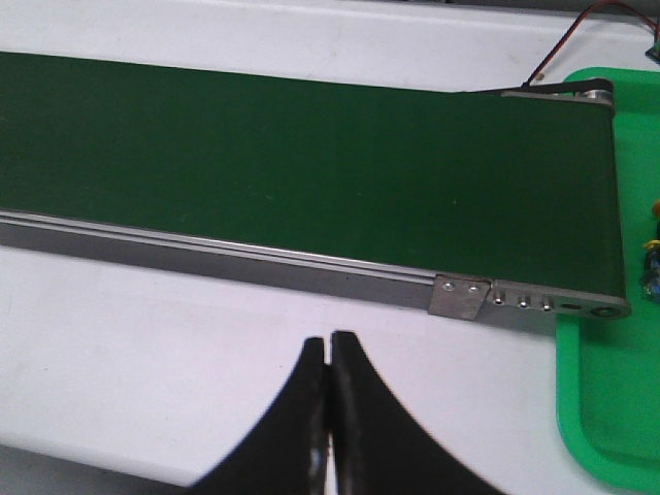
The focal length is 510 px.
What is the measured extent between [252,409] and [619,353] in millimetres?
253

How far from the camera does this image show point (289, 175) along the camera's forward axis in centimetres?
35.8

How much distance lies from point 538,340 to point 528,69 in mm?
260

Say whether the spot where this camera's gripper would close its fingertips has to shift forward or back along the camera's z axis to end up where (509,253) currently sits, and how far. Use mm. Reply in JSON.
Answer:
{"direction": "forward", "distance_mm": 202}

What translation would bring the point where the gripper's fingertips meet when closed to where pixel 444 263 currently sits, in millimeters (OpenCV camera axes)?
(71, -14, 203)

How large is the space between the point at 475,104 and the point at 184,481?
329mm

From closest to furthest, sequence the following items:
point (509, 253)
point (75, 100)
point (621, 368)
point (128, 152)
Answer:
point (509, 253)
point (621, 368)
point (128, 152)
point (75, 100)

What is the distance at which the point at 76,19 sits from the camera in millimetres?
562

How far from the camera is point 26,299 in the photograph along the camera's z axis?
1.317 feet

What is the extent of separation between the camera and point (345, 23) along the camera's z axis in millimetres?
524

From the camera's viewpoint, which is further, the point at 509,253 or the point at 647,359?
the point at 647,359

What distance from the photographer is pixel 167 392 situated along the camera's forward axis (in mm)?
359

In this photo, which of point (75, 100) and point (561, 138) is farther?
point (75, 100)

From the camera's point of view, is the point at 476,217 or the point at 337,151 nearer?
the point at 476,217

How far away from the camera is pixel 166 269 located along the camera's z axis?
0.406 metres

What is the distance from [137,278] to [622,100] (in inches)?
16.88

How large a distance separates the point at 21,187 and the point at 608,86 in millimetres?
433

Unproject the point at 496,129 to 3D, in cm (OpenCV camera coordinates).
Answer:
(12.1, -7.6, 36.4)

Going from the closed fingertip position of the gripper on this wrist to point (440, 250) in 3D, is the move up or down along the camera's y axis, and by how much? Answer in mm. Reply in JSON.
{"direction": "up", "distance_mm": 23}

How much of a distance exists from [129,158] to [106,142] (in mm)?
25

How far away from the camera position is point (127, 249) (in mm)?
393

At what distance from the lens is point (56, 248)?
412mm

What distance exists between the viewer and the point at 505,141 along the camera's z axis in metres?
0.359

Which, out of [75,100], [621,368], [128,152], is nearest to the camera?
[621,368]

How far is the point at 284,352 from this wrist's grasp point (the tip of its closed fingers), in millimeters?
261

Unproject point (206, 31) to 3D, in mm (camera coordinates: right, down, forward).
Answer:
(-125, -213, 533)

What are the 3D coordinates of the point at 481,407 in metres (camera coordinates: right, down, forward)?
(0.103, 0.115, 0.341)
